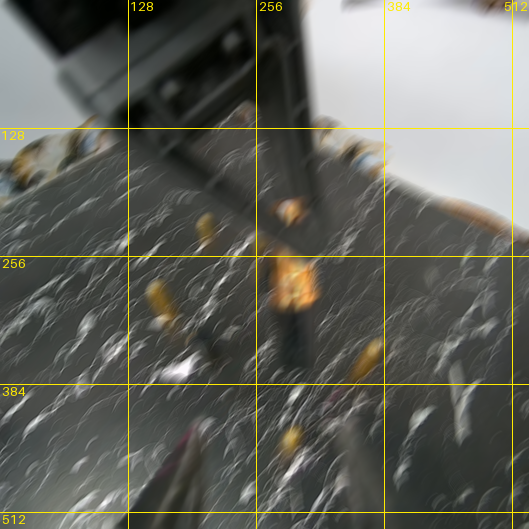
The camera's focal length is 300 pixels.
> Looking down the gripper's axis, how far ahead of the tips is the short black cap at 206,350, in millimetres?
183 millimetres
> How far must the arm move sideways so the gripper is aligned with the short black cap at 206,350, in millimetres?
74 millimetres to the left
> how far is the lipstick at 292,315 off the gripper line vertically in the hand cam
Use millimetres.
19 millimetres up
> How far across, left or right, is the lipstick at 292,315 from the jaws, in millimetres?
6 millimetres to the right
